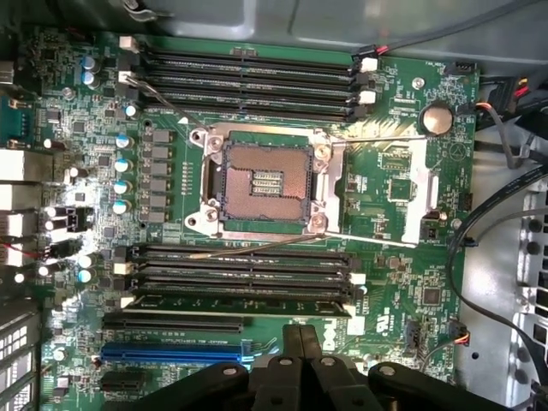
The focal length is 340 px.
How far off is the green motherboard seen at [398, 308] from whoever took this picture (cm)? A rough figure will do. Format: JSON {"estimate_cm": 24}
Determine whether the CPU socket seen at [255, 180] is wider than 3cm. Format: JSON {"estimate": true}
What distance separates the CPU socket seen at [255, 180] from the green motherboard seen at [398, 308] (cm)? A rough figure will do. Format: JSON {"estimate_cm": 13}
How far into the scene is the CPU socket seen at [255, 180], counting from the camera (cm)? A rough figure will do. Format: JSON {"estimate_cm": 22}
